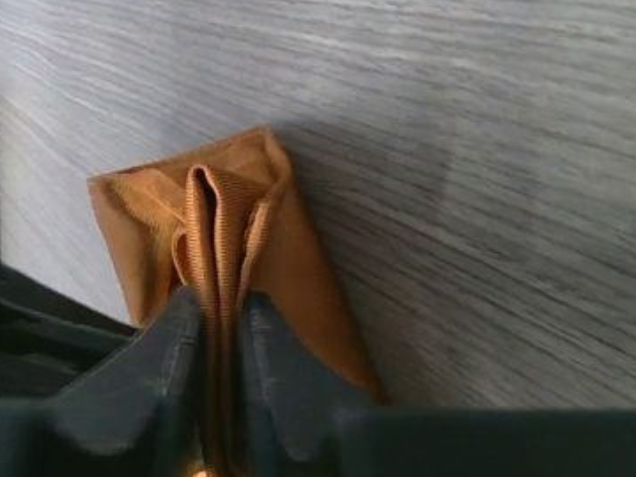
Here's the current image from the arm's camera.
Prompt: which is deeper the spot at pixel 261,302 or the spot at pixel 392,93
Response: the spot at pixel 392,93

Prompt: How far off is the spot at pixel 358,98 from whoever took this picture?
Response: 0.166 m

Prompt: Does the spot at pixel 107,31 appear deeper in the image than the spot at pixel 470,167?
Response: yep

Prompt: closer to camera: the spot at pixel 252,406 or the spot at pixel 397,84?
Response: the spot at pixel 252,406

Prompt: Give me the direct distance from the spot at pixel 392,93 to the spot at pixel 107,31.
Response: 0.166 m

Prompt: Please give distance of the spot at pixel 358,98 from the spot at pixel 397,84.
Response: 0.013 m

Prompt: Tell me how far it is between the spot at pixel 252,406 and the spot at pixel 261,302.
Response: 0.047 m

